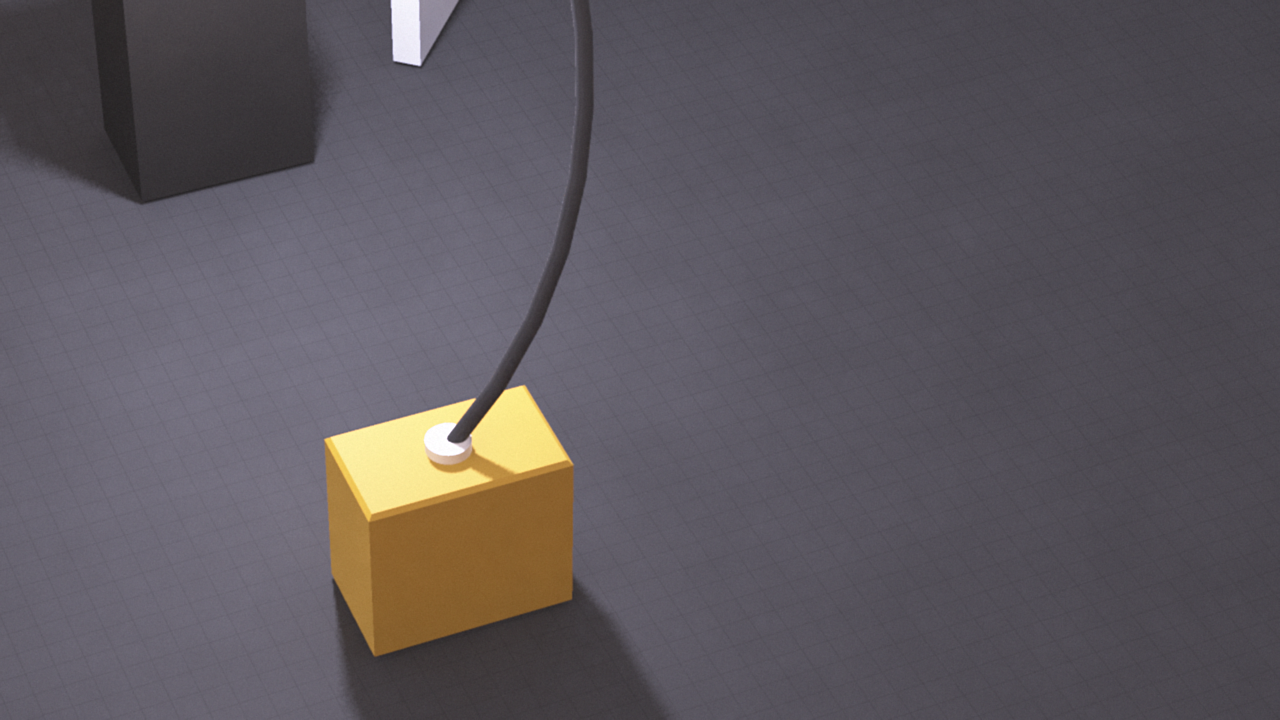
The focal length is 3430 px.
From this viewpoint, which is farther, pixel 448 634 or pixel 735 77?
pixel 735 77

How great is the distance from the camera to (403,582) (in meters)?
1.360

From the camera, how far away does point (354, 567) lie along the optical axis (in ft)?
4.508

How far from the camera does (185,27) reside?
5.072 feet

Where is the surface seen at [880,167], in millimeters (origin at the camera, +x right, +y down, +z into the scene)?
(115, -92, 1633)

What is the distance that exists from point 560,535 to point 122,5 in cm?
33.6

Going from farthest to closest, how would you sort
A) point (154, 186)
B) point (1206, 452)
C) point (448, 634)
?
1. point (154, 186)
2. point (1206, 452)
3. point (448, 634)

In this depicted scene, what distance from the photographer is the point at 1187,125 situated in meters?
1.663

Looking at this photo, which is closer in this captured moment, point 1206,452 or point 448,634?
point 448,634

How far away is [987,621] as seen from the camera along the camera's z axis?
1.406 metres

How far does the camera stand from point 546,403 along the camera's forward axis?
4.924 ft

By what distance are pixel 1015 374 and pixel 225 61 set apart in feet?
1.267

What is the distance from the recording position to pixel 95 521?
4.721 ft

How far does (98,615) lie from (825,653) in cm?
29.6

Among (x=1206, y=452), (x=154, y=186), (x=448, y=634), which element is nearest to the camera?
(x=448, y=634)

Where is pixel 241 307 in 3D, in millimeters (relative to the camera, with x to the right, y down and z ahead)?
(-180, -24, 1546)

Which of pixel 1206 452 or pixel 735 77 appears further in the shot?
pixel 735 77

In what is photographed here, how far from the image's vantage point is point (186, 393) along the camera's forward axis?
1.501m

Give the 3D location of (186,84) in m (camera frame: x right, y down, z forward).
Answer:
(-0.207, -0.126, 1.566)

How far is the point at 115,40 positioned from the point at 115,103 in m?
0.046

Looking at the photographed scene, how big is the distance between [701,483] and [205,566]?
0.213 meters

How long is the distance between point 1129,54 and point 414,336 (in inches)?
16.17

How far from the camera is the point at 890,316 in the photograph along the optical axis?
5.086 ft
